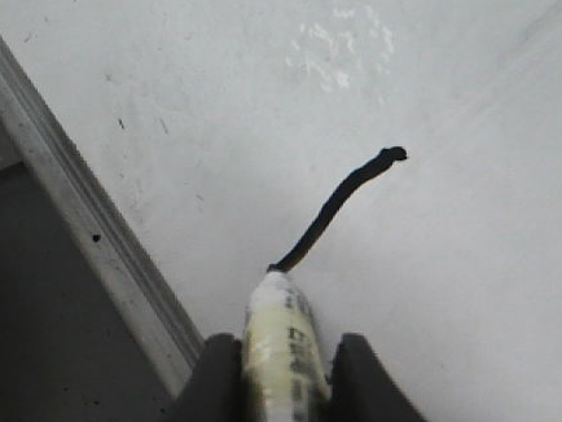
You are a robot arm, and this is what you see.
Determine whether the spot at 483,416 is positioned farther from the camera than the spot at 394,418. Format: JSON
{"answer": true}
Where along the depth axis is the spot at 215,108, counting from the camera (centimetres)? Format: JSON
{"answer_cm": 19.6}
Which of these is closer to the viewer: the spot at 227,55 or the spot at 65,350? Format: JSON
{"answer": "spot at 227,55"}
